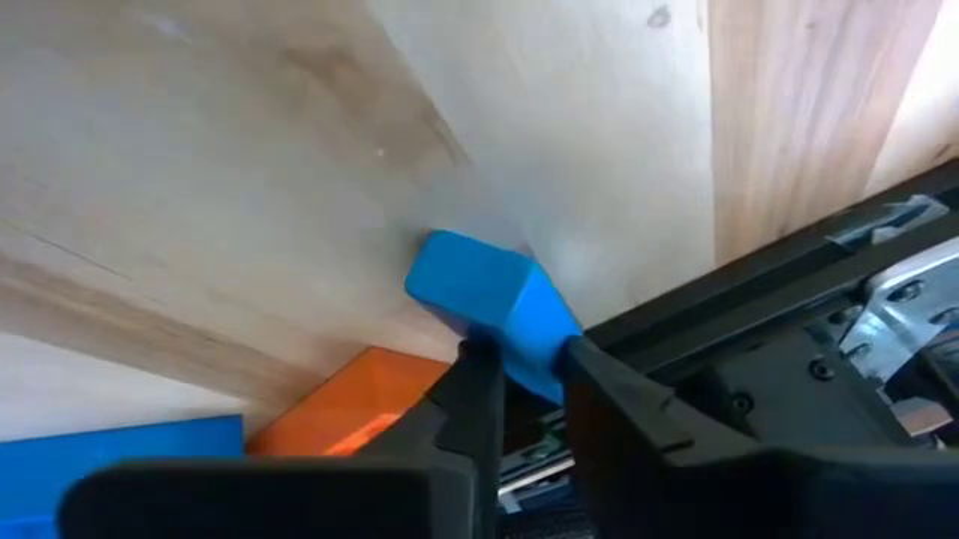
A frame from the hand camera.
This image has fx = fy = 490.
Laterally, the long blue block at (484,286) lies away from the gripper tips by 0.4 in to the left.
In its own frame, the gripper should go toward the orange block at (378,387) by 1.4 in to the left and 0.4 in down.
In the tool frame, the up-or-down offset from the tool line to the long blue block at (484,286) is 0.9 in up.
